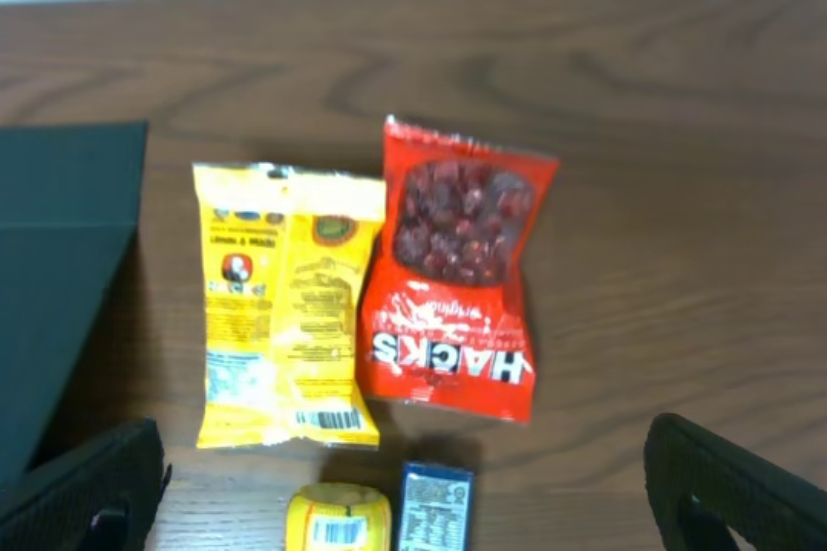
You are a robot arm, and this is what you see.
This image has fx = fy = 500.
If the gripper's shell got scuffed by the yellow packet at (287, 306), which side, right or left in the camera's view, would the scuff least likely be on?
right

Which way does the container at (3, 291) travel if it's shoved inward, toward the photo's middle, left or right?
right

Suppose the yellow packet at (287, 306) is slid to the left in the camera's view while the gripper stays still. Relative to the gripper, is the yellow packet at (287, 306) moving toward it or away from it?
away from it

